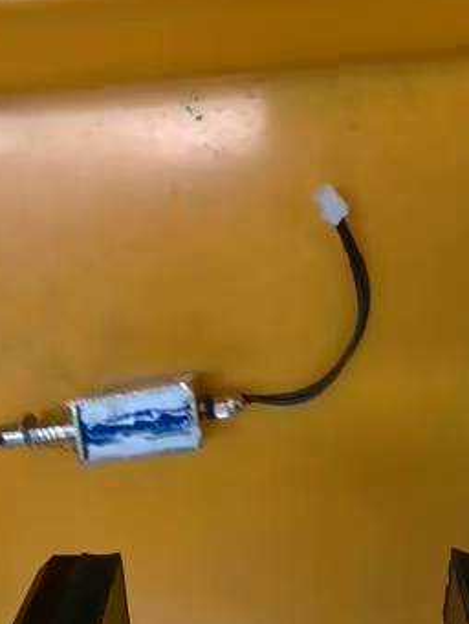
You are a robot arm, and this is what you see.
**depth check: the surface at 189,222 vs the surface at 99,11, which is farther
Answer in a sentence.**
Between the surface at 99,11 and the surface at 189,222, the one that lies farther from the camera is the surface at 189,222.

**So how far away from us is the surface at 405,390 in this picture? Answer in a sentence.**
The z-distance from the camera to the surface at 405,390 is 18.0 cm.

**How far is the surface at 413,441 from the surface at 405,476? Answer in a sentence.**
The surface at 413,441 and the surface at 405,476 sit about 0.9 cm from each other.

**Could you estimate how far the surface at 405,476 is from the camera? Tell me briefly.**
The camera depth at the surface at 405,476 is 18.4 cm.

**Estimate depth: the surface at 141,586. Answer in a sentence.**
Looking through the camera, the surface at 141,586 is about 19.6 cm away.

